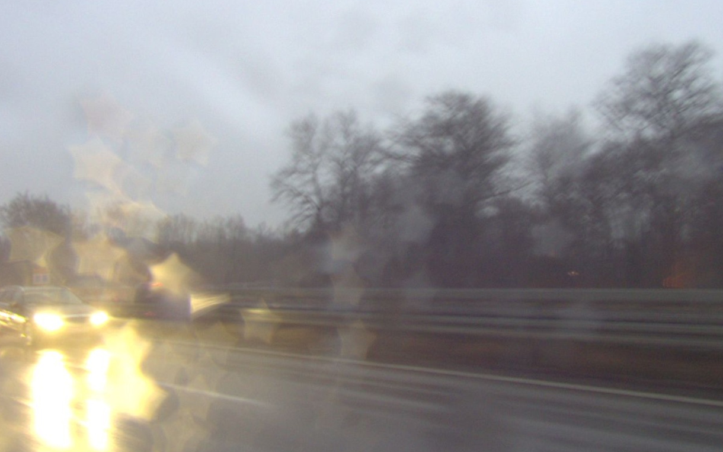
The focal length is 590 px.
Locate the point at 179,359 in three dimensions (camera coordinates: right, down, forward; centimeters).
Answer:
(-377, 270, 1217)

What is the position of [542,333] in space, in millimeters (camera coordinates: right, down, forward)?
(3089, 1783, 9879)

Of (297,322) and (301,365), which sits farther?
(297,322)

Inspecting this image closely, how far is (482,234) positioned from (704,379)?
34993 mm

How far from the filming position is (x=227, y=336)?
50.2 feet

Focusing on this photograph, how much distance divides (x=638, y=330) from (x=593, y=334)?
687 millimetres

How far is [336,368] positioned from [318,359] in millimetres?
1079

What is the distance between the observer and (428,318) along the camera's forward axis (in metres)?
11.5

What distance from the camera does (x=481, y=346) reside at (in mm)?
10363

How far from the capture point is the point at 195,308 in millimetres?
17610

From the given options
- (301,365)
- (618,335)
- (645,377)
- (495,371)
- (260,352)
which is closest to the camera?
(645,377)

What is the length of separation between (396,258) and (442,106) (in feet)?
138

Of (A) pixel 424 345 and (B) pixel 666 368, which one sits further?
(A) pixel 424 345

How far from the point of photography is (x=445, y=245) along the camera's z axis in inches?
1980

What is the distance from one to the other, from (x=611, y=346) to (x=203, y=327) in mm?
11292

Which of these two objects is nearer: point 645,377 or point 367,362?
point 645,377

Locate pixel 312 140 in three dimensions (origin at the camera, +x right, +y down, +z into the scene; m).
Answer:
(-0.18, -0.31, 2.28)

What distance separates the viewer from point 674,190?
53679 mm

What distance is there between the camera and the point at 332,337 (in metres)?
12.9

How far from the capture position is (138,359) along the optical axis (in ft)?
40.0

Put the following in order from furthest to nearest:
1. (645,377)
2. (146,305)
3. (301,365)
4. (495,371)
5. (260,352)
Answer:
(146,305), (260,352), (301,365), (495,371), (645,377)

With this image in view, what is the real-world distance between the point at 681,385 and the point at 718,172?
3135 centimetres

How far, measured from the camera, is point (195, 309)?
1725 cm
